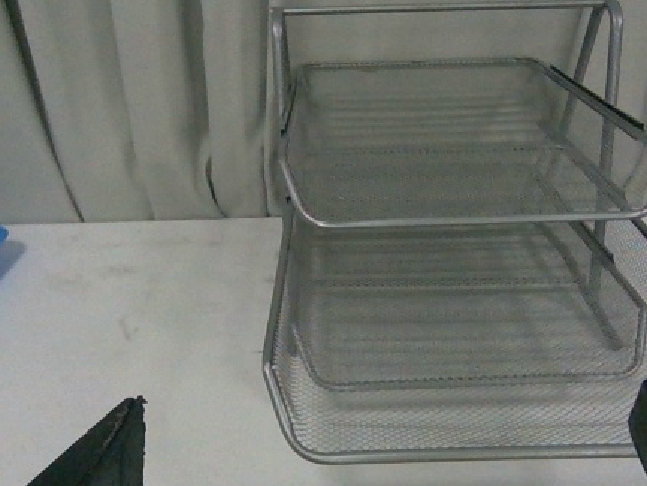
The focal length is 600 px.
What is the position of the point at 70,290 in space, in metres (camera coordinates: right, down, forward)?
(-0.265, 0.050, 0.618)

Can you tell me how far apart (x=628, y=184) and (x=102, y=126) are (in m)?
0.547

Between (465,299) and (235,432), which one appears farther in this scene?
(465,299)

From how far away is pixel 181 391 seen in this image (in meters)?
0.488

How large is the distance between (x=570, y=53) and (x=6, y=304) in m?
0.670

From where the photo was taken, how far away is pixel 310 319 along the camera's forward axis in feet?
1.869

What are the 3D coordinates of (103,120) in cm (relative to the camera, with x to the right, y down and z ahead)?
(-25.3, -14.1, 68.5)

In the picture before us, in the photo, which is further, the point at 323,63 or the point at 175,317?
the point at 323,63

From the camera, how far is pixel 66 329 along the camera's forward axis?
562mm

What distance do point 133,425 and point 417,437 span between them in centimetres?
24.9

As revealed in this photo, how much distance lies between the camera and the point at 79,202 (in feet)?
2.394

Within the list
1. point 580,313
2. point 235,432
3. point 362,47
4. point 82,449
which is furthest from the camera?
point 362,47

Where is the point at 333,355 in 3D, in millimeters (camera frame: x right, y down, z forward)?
(9, 100, 525)

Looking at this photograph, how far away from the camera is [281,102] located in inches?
21.00

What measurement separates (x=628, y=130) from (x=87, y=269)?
540 millimetres

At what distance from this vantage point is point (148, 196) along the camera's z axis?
726mm

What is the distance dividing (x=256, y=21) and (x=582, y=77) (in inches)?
14.27

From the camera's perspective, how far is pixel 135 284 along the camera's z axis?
0.625m

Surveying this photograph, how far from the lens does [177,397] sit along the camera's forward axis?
0.482 meters

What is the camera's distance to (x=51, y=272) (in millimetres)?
646

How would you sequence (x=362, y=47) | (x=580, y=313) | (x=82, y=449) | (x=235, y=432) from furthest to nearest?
(x=362, y=47), (x=580, y=313), (x=235, y=432), (x=82, y=449)

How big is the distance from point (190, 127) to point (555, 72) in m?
0.402

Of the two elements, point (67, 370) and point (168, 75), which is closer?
point (67, 370)
